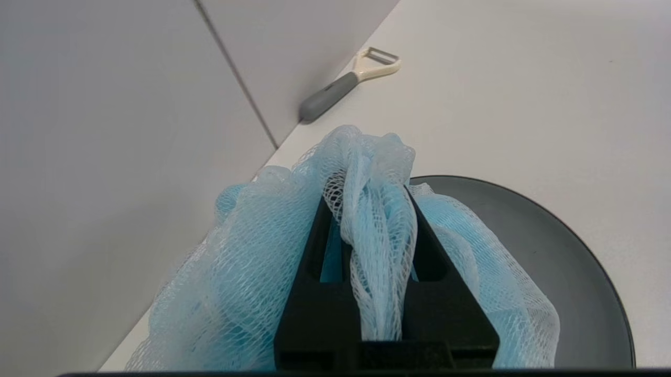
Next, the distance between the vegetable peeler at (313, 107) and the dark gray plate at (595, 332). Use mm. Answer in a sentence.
They're about 326 millimetres apart.
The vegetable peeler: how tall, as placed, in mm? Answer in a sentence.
Its top is 19 millimetres up.
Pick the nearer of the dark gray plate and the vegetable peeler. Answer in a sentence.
That's the dark gray plate.
